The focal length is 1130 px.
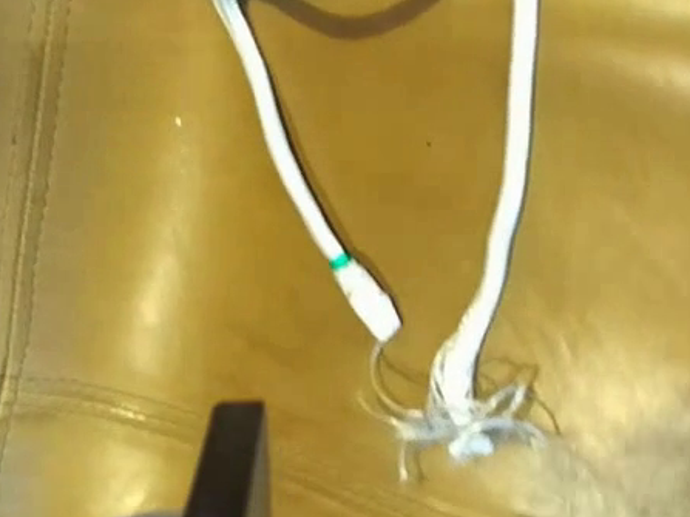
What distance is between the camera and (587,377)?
1.229ft

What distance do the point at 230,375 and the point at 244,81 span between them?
10.9cm

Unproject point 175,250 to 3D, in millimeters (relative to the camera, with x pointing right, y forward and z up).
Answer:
(-63, 422, 3)

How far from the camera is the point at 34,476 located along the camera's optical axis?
17.64 inches

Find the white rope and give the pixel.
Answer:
(525, 28)

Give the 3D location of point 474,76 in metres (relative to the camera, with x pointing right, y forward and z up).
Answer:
(0.043, 0.379, 0.060)

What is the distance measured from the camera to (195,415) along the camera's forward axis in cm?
43.3

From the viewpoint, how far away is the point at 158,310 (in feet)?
1.408

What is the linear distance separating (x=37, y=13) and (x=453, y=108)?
0.143 m

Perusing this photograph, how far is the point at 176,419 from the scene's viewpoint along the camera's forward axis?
43.7 cm

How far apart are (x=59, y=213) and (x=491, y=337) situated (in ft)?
0.536

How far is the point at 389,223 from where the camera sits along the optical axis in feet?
1.302

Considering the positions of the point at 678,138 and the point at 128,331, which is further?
the point at 128,331

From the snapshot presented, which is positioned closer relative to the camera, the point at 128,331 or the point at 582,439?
the point at 582,439

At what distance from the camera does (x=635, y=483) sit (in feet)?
1.223

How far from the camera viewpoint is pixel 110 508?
0.451 metres

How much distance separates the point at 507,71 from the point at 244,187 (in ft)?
0.339
